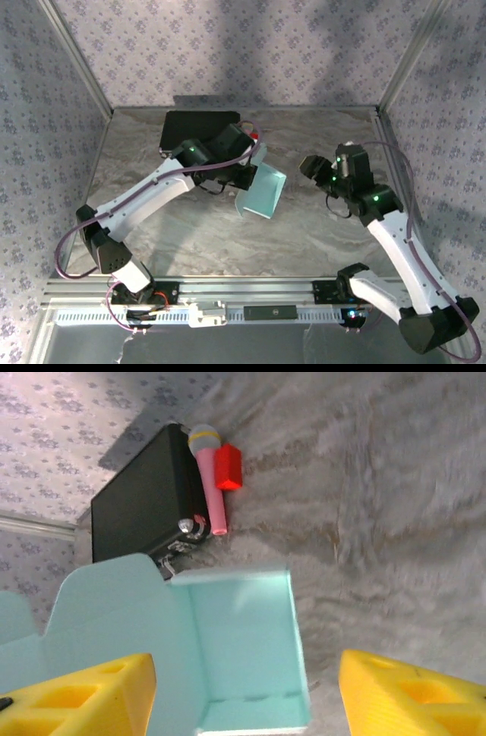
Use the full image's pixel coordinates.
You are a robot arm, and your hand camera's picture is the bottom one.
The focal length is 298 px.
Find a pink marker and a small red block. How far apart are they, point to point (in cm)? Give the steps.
Pink marker: pixel (209, 478), depth: about 45.0 cm
Small red block: pixel (228, 467), depth: about 42.7 cm
Difference in the image plane: about 3.2 cm
Depth difference = 45.0 - 42.7 = 2.3 cm
Total distance = sqrt(difference in the image plane^2 + depth difference^2) = sqrt(3.2^2 + 2.3^2) = 3.9 cm
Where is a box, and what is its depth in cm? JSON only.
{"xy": [243, 652], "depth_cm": 29.1}
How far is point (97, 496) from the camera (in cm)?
62.5
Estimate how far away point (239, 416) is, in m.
0.471
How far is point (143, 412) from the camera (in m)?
0.584
